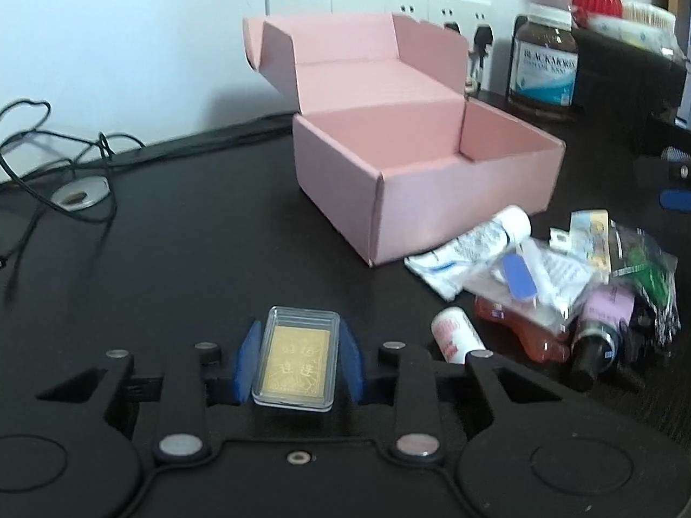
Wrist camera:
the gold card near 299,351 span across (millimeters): 20
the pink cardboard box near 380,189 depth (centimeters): 20.7
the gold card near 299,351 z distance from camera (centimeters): 13.8
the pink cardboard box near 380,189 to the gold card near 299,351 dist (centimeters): 10.3
